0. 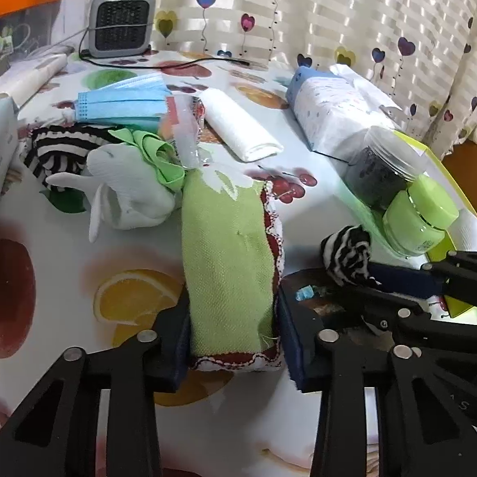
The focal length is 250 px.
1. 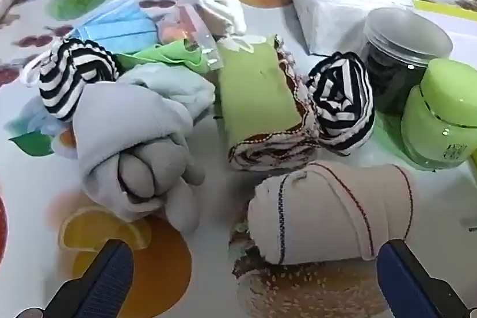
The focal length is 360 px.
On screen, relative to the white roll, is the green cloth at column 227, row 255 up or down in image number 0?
down
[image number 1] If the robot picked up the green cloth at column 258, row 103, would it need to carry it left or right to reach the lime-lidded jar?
right
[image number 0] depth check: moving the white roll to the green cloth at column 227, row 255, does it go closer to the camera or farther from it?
closer
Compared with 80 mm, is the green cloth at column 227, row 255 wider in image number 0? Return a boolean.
false
